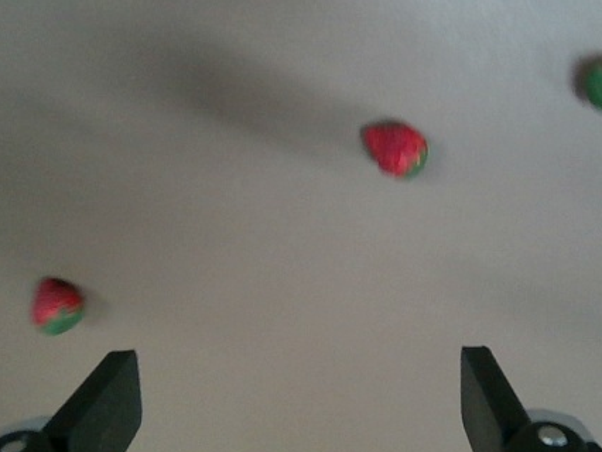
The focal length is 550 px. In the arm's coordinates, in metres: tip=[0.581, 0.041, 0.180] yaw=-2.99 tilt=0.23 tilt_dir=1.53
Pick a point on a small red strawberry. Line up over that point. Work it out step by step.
Small red strawberry: at (58, 307)
Going straight down, the gripper lands at: (328, 154)
Error right in the image ≈ -0.177 m
Error up in the image ≈ -0.096 m
Image right, in the arm's axes = (cos(yaw), sin(yaw)) = (cos(-2.99), sin(-2.99)) = (-0.989, -0.151)
Image up, in the arm's axes = (-sin(yaw), cos(yaw)) = (0.151, -0.989)
Move = error right · image right + error up · image up = -0.177 · (-0.989, -0.151) + (-0.096) · (0.151, -0.989) = (0.161, 0.122) m
Target = tip + move = (0.581, 0.041) + (0.161, 0.122) = (0.742, 0.163) m
Length of the move = √(0.161² + 0.122²) = 0.202 m
Lined up before the move (within 0.02 m)? 0.202 ≥ 0.02, so no
